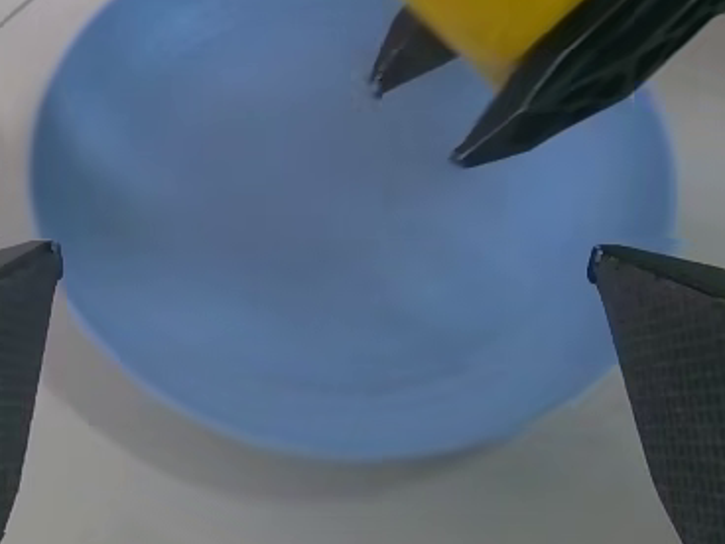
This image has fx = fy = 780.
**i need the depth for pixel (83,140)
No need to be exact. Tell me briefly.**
The z-distance from the camera to pixel (83,140) is 23 centimetres.

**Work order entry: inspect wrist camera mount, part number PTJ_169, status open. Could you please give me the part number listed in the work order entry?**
PTJ_169

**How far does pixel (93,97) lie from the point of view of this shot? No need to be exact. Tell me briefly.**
The distance between the lens and pixel (93,97) is 24 centimetres.

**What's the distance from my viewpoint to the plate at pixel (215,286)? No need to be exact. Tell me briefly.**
The plate at pixel (215,286) has a depth from the camera of 22 centimetres.

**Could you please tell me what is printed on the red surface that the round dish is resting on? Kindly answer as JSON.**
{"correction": "The surface under the round dish is not red; it is a pale, whitish colour, and no print is visible on it."}

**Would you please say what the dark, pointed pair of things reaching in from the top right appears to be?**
The jaws of another gripper

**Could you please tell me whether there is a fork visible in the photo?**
No, there isn't.

